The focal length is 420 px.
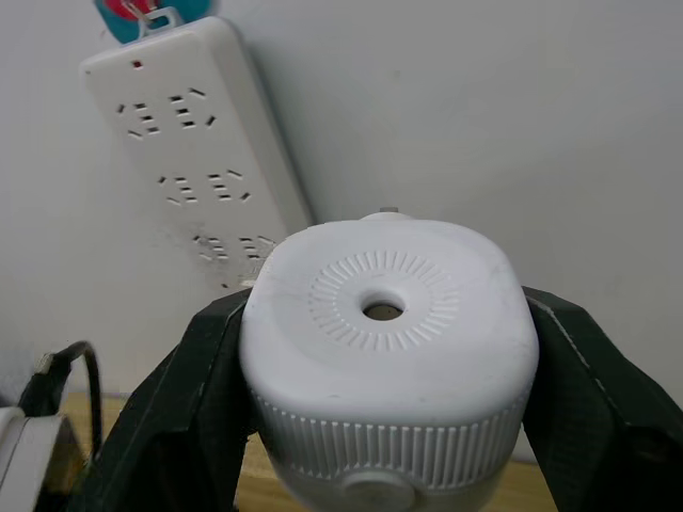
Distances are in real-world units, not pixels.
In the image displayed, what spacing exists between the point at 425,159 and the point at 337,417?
0.18 meters

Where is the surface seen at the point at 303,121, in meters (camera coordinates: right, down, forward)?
(-0.021, -0.069, 0.223)

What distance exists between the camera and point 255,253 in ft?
0.77

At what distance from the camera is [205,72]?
0.579 ft

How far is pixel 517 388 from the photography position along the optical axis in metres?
0.07

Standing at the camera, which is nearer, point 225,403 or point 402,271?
point 225,403

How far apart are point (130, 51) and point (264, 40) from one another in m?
0.06

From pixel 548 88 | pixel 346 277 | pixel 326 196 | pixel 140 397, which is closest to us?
pixel 140 397

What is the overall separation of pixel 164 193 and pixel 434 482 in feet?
0.69

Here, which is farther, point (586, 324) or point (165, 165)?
point (165, 165)

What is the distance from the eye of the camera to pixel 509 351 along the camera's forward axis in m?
0.07

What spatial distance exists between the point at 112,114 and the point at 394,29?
0.14m

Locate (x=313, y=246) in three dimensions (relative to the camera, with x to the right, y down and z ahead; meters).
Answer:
(-0.007, -0.001, 0.097)

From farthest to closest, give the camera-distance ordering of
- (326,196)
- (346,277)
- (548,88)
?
(326,196) > (548,88) > (346,277)

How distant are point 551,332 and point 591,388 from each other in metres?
0.01

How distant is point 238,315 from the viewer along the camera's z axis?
3.27 inches

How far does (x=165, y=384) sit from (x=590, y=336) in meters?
0.07

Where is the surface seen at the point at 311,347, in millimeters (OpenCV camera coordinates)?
(-5, 16, 72)

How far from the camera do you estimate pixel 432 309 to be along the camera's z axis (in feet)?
0.26

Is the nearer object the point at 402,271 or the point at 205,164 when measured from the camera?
the point at 402,271

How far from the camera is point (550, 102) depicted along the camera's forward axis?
0.18 meters

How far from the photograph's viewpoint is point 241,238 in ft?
0.77

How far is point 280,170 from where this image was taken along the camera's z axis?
20.9 cm
